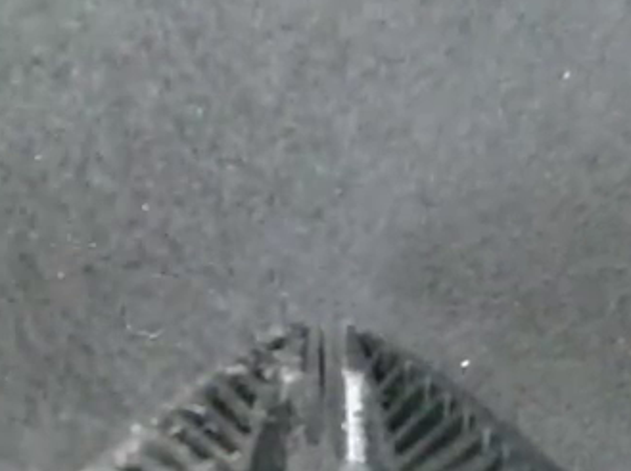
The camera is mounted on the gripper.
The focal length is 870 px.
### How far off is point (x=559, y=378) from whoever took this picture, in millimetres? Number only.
141

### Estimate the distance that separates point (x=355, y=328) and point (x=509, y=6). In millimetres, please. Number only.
55

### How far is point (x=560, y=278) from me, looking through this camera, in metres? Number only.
0.135

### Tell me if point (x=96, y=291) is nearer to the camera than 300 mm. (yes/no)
Yes

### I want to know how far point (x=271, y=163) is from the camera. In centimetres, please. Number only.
13.1

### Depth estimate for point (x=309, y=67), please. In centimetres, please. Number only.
12.5

